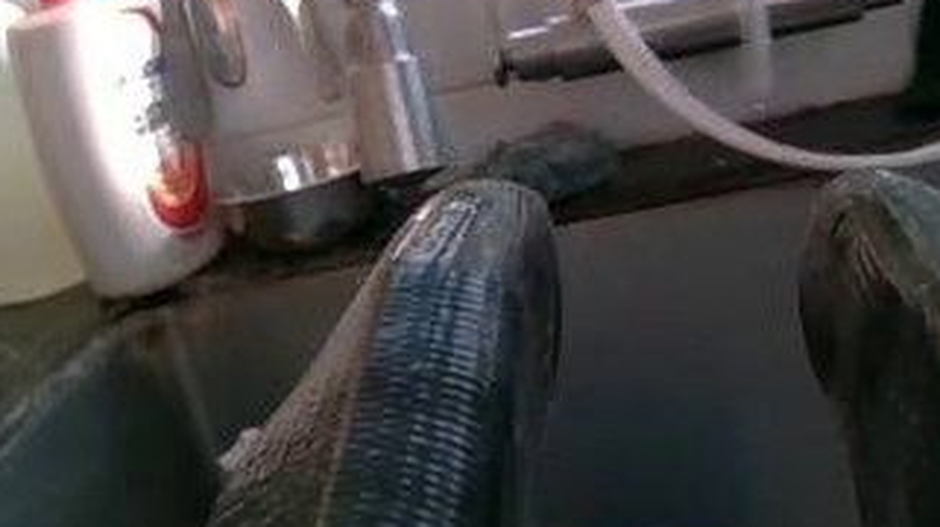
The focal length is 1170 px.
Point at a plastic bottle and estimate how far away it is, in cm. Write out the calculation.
Pixel: (130, 185)
Endpoints: (24, 105), (159, 57)
Span in pixels = √((159 − 24)² + (105 − 57)²) = 143 px
Real span ≈ 6.0 cm
Distance from the camera = focal length × real span ÷ span in pixels = 1170 × 6.0 ÷ 143 = 49.1 cm
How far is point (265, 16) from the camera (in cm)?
55.5
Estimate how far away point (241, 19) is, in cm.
55.4
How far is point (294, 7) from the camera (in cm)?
54.8
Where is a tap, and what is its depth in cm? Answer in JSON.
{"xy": [390, 92], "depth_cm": 33.1}
